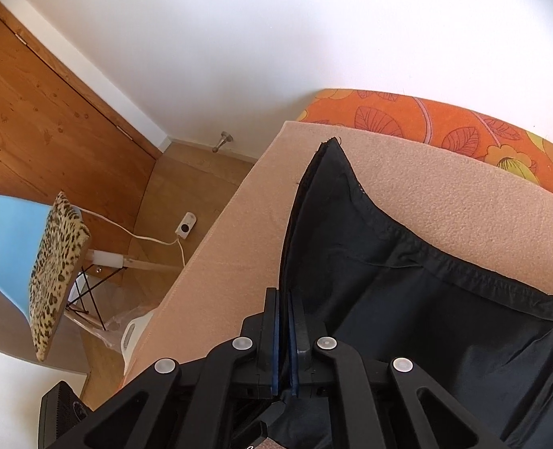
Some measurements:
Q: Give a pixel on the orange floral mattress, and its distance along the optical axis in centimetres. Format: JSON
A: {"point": [456, 132], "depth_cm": 19.8}
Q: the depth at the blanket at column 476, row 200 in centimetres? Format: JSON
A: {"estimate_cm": 16.0}
